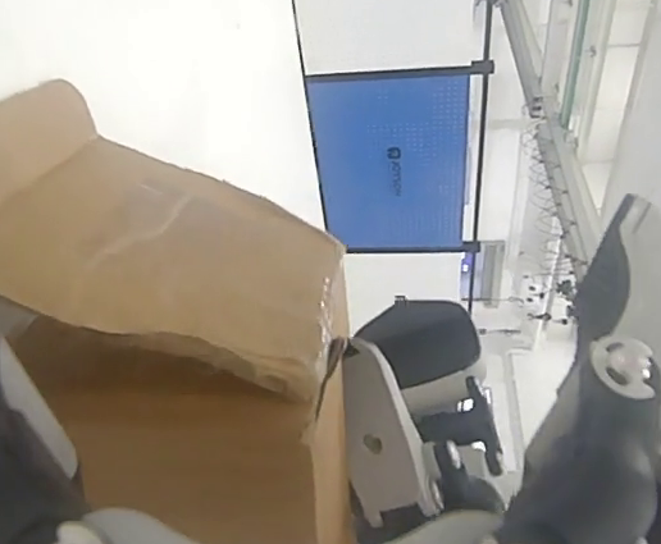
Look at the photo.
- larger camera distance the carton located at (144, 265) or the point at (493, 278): The point at (493, 278).
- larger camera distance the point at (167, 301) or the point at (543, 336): The point at (543, 336).
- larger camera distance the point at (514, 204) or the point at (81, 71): The point at (514, 204).
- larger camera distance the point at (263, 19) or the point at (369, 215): The point at (369, 215).
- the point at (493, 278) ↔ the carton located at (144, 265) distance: 7.51 m.
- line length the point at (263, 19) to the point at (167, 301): 0.36 m.
